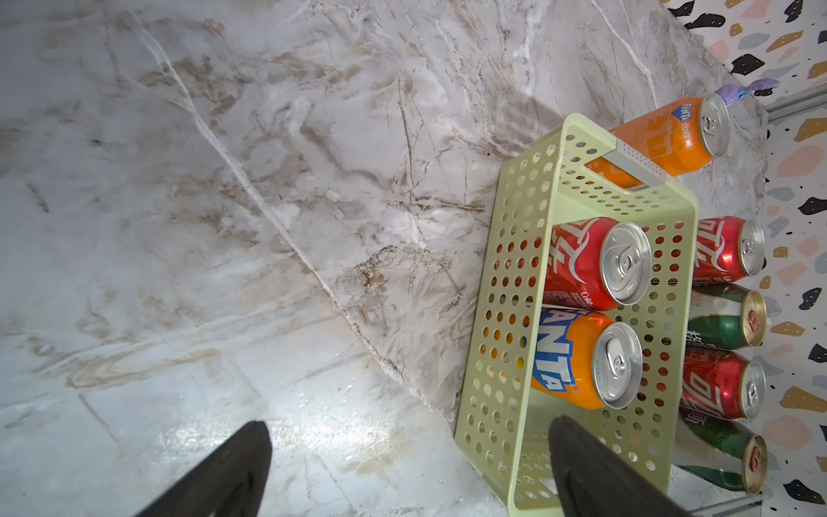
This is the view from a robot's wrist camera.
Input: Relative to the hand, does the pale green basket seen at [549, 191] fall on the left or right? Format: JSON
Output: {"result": "right"}
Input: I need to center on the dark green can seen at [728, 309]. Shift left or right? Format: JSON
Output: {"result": "right"}
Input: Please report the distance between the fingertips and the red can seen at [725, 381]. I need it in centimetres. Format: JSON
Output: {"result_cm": 37.2}
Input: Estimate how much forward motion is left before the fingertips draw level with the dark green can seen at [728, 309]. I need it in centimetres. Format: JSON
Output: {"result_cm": 17.8}
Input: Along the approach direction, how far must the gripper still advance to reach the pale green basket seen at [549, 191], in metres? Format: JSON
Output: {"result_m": 0.163}
